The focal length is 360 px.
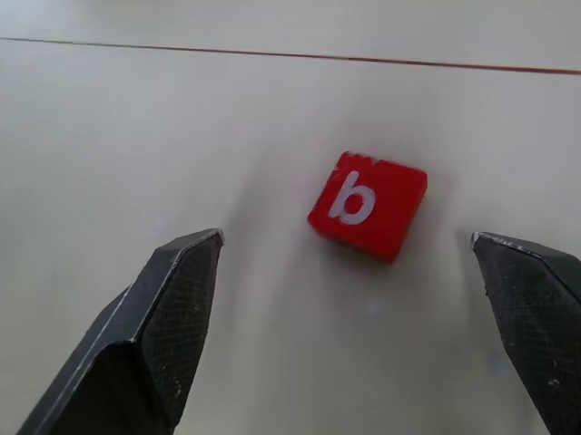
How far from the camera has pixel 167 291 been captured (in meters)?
0.066

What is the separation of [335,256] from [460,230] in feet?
0.131

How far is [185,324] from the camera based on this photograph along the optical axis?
0.072 meters

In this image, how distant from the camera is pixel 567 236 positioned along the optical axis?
4.02 inches

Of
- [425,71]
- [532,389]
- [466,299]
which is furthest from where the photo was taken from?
[425,71]

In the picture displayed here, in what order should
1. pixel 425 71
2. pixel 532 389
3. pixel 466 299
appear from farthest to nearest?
1. pixel 425 71
2. pixel 466 299
3. pixel 532 389

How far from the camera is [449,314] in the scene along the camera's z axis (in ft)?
0.333

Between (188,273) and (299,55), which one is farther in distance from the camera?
(299,55)

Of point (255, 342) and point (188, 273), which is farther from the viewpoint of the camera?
point (255, 342)

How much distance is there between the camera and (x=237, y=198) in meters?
0.137

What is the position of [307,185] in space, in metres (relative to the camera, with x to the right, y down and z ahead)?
(0.008, -0.012, 0.131)

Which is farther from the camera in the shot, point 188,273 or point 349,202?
point 349,202

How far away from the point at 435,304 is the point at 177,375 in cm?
7.4

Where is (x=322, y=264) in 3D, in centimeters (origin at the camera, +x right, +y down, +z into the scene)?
(1.2, 1.6, 11.9)

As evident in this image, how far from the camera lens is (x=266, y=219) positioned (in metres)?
0.129

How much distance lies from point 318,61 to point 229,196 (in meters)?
0.073

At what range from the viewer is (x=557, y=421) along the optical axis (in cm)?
6.6

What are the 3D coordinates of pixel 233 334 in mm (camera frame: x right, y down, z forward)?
(-17, 38, 115)

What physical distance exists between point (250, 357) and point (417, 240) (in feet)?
0.210

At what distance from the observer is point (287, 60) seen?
0.536ft

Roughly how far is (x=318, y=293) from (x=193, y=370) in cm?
5.0

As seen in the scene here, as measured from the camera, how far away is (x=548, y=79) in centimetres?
12.4

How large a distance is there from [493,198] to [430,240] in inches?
0.95
